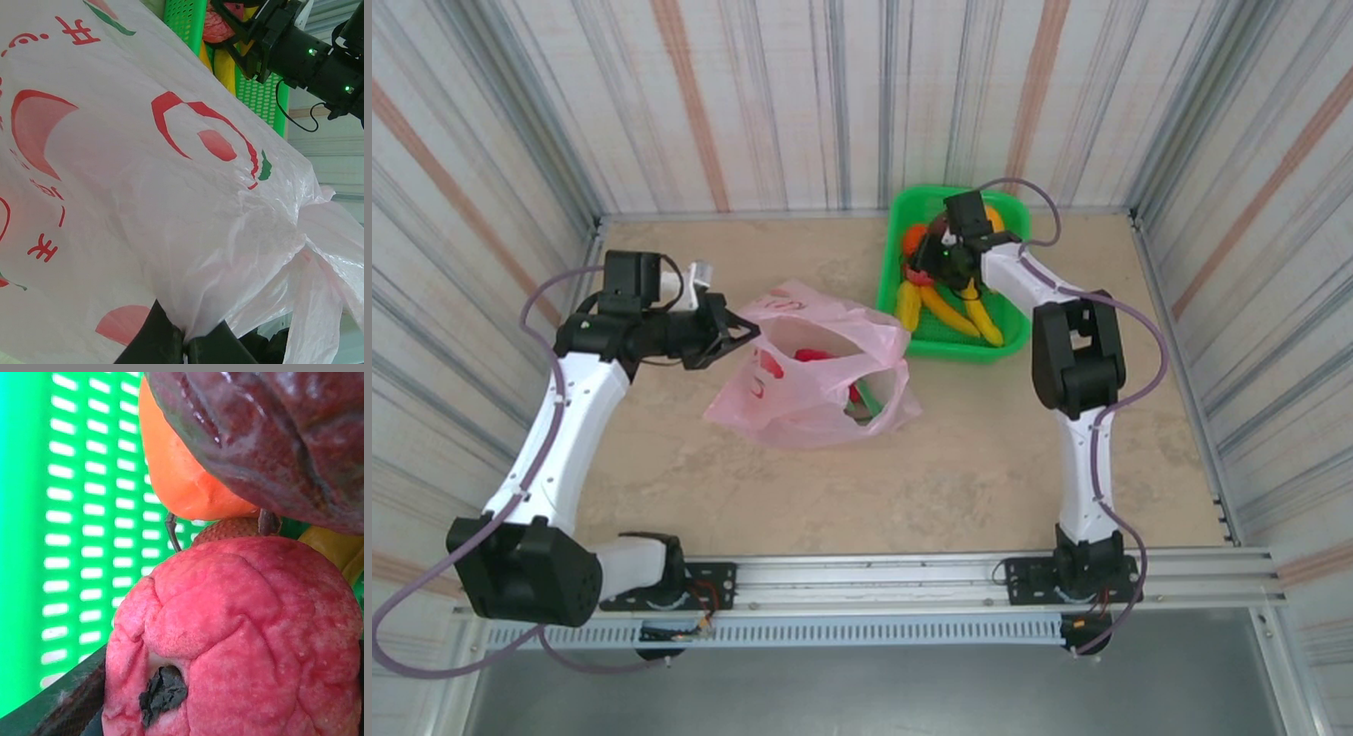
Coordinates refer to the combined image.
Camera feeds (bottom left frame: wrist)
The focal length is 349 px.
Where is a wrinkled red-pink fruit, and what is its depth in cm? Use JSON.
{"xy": [237, 649], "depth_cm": 6.6}
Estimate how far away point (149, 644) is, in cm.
7.2
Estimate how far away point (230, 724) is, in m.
0.06
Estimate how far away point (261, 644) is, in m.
0.07
